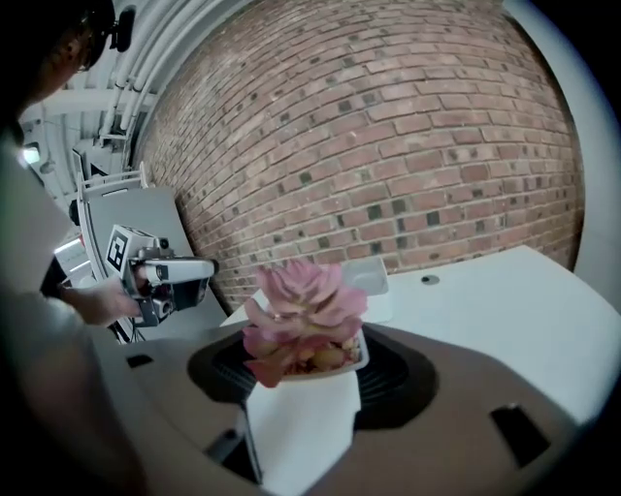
Between pixel <245, 170> and pixel <249, 287>, which is nearer the lens?
Pixel <245, 170>.
What depth does the camera see the small white pot located at <343, 369> at? (Unit: cm)
Approximately 6.2 cm.
Pixel <190, 165> vs pixel <248, 157>: is the first one farther from the camera?
Yes.
When you look at this picture and think about how far things are from the camera, which would you say is nearer, pixel <322, 225> or pixel <212, 222>?
Pixel <322, 225>.
Checking: how far is pixel <282, 175> from my camera right now? (Unit: cm)
Approximately 48.5 cm.
how far pixel <322, 225> from the small white pot located at <343, 369>
(Unit: cm)
Approximately 46.6 cm.
Give me the direct distance from pixel <212, 222> to pixel <190, 165>. (Unit: cm)
Approximately 37.3 cm.
